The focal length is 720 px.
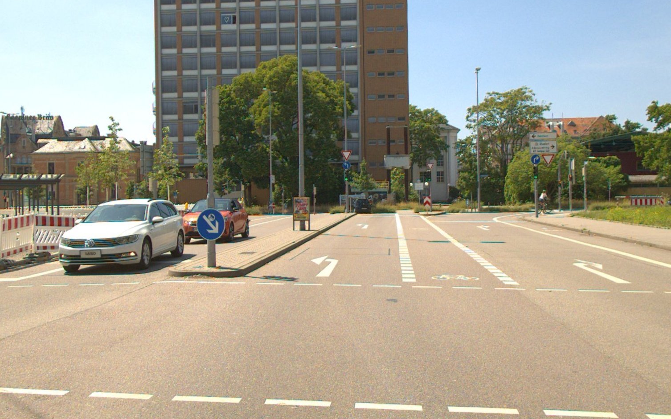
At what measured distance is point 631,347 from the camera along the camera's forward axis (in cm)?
755

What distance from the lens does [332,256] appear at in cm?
1832

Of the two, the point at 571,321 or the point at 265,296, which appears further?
the point at 265,296

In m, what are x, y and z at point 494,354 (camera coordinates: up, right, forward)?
(-1.37, 1.56, 7.17)

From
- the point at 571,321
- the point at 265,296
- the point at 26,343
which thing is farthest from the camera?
the point at 265,296

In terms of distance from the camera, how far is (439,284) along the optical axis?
12.7 metres

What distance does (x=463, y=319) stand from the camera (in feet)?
29.7

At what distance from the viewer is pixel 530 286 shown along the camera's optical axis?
12.5m

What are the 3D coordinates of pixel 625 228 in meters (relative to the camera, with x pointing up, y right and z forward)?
(-0.74, 12.09, 30.33)

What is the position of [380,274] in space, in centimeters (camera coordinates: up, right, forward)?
(-121, 88, 1418)

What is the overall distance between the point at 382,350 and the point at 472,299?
3924mm

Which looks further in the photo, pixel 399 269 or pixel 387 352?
pixel 399 269

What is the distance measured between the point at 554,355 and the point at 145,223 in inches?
429

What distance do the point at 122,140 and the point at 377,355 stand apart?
3578cm

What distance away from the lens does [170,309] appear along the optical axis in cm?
987

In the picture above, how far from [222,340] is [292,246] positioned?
1251 cm

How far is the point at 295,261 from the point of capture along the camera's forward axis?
55.3ft

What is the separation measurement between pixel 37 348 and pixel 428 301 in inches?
219

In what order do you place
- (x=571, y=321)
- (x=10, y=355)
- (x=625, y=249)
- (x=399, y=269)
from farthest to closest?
(x=625, y=249)
(x=399, y=269)
(x=571, y=321)
(x=10, y=355)

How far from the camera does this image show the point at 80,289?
12.3 m

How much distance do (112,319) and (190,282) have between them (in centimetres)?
381

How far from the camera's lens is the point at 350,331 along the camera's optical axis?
329 inches

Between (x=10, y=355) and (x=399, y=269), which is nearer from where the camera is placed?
(x=10, y=355)
